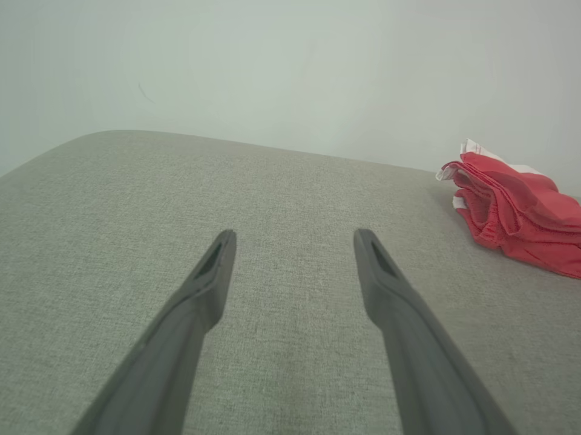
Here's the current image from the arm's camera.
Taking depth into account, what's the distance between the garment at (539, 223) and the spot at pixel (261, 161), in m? 0.31 m.
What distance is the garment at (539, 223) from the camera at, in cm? 25 cm.
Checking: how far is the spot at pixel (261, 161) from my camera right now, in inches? 16 in.
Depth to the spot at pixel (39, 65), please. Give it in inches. 22 in.
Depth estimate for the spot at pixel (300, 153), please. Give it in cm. 45 cm.
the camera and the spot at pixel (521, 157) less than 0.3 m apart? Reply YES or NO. NO.
